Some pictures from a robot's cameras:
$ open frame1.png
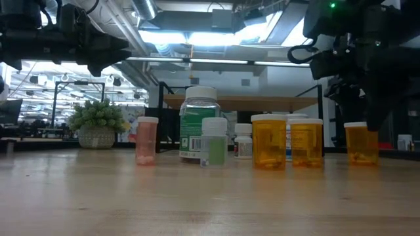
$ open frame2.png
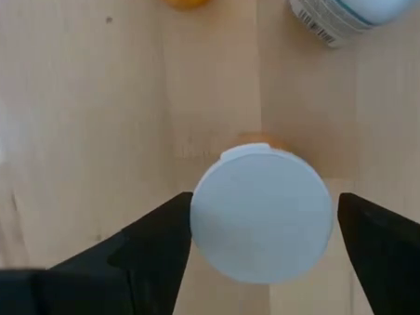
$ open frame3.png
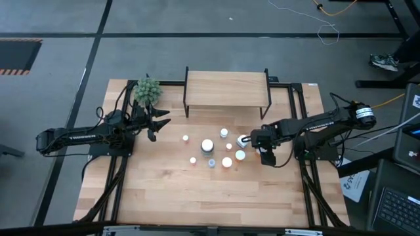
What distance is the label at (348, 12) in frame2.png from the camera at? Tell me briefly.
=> Approximately 91 mm.
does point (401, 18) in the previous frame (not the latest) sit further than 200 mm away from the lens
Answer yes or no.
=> No.
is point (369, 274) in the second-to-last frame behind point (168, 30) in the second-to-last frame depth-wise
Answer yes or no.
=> No.
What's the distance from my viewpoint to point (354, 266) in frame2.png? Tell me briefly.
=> Point (354, 266) in frame2.png sits about 90 mm away.
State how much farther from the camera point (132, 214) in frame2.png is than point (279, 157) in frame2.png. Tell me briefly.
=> by 80 mm
